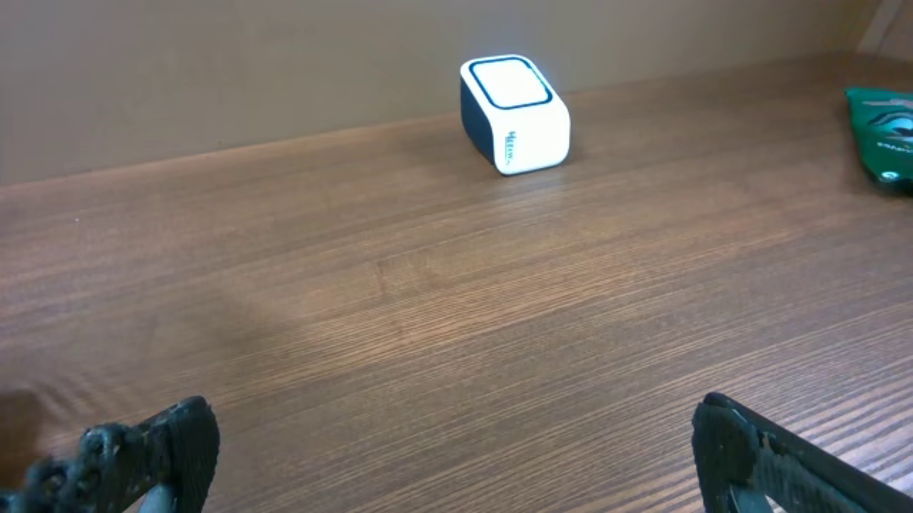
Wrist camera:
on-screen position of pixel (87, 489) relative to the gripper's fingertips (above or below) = below
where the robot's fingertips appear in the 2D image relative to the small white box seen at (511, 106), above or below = below
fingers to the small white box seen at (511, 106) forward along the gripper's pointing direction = 16 inches
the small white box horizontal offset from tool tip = right 2 inches
